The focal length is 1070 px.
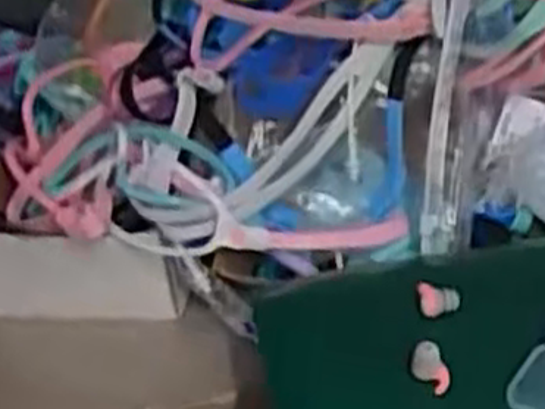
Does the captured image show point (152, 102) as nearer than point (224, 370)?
No

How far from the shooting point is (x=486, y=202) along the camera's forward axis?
2.100 ft

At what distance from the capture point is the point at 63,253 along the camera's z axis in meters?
0.710

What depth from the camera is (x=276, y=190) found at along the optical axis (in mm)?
688

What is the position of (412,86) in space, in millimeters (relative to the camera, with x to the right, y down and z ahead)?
(84, -71, 649)

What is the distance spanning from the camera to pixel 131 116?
2.332ft

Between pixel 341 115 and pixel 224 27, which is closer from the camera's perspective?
pixel 341 115

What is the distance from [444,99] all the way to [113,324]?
0.259 meters

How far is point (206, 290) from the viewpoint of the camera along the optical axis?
68.3 cm

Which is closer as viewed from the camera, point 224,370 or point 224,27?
point 224,370

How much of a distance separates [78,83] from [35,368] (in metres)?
0.208

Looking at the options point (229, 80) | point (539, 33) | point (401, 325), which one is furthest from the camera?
point (229, 80)

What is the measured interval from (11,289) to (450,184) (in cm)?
29.6

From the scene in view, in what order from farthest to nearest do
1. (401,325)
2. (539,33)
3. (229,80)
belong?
(229,80) → (539,33) → (401,325)

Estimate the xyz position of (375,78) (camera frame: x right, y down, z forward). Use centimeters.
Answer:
(6.2, -7.5, 65.4)

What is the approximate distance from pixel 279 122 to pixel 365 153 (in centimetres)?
5.6

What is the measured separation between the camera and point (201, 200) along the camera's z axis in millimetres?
634

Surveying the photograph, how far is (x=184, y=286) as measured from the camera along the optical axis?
684 millimetres

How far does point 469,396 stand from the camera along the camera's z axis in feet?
1.599

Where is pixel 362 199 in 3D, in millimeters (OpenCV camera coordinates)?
(57, -3, 681)

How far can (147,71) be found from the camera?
2.425ft

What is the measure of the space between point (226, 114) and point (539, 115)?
20.0 cm

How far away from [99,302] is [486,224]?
0.837ft
